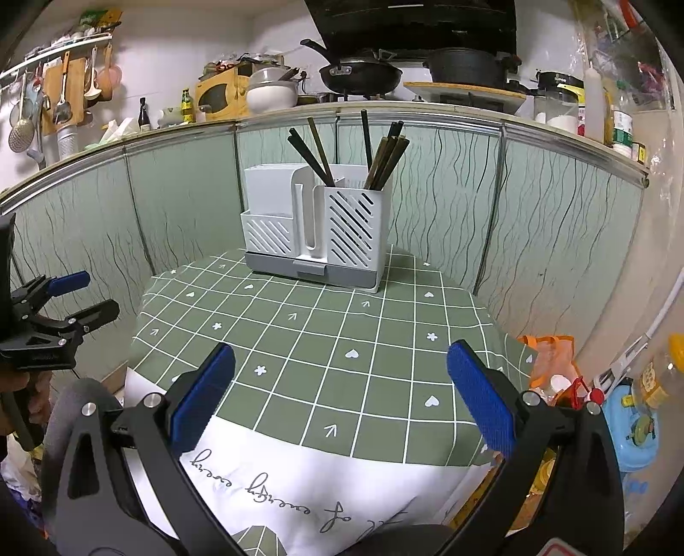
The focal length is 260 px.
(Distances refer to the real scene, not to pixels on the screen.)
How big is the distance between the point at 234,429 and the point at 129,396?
15.7 centimetres

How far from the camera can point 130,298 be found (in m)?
0.657

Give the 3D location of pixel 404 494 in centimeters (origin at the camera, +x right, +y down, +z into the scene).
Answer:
(5.6, 19.0, 16.2)

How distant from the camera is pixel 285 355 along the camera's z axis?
301mm

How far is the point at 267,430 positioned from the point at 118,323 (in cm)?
77.5

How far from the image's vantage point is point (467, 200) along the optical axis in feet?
1.921

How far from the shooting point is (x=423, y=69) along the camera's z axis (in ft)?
2.916

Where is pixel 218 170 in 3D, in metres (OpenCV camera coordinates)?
(-0.455, -0.387, 0.859)

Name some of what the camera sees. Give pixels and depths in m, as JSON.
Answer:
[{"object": "cloth", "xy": [299, 483], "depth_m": 0.170}]

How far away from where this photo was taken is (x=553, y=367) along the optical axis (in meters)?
0.481

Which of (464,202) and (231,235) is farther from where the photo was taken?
(231,235)

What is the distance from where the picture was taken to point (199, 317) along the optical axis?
1.162 ft

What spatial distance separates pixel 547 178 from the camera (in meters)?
0.436

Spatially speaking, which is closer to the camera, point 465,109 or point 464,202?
point 465,109

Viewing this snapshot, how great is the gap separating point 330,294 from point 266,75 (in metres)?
0.839

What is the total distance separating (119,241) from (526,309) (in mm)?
1214

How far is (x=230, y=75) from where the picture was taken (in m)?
0.913

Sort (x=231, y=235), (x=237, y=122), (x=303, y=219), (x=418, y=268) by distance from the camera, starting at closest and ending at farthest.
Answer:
(x=303, y=219)
(x=418, y=268)
(x=237, y=122)
(x=231, y=235)
